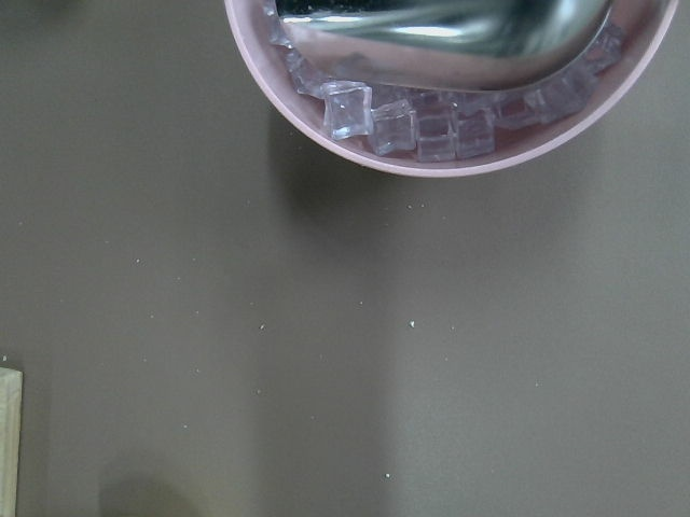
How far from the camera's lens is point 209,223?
335 mm

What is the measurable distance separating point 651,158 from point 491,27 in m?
0.150

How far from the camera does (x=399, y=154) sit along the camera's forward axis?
0.264 m

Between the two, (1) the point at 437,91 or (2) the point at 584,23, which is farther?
(1) the point at 437,91

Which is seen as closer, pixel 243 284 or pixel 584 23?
pixel 584 23

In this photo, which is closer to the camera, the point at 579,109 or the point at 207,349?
the point at 579,109

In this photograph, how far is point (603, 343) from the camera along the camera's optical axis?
11.89 inches

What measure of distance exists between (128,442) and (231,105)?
9.56 inches

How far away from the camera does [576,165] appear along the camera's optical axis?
0.301 meters

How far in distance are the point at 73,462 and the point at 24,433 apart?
43mm

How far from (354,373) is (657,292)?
190mm

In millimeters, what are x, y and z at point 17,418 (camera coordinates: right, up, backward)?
(-233, -115, -352)

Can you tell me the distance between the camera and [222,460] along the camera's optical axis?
13.31 inches

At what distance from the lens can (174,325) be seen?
0.340 m

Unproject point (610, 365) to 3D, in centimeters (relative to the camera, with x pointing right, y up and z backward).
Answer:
(16.0, -6.6, -30.2)

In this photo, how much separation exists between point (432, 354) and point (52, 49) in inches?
13.16

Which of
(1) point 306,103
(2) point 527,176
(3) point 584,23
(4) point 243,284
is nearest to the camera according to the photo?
(3) point 584,23

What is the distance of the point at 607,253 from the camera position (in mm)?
300

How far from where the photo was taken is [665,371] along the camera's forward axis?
29.7 cm

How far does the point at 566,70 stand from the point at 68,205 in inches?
12.73

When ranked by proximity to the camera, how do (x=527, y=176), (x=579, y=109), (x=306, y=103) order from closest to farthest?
(x=579, y=109) < (x=306, y=103) < (x=527, y=176)

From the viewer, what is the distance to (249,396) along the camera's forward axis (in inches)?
13.17

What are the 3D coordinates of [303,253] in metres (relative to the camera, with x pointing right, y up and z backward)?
(-0.028, 0.002, -0.327)
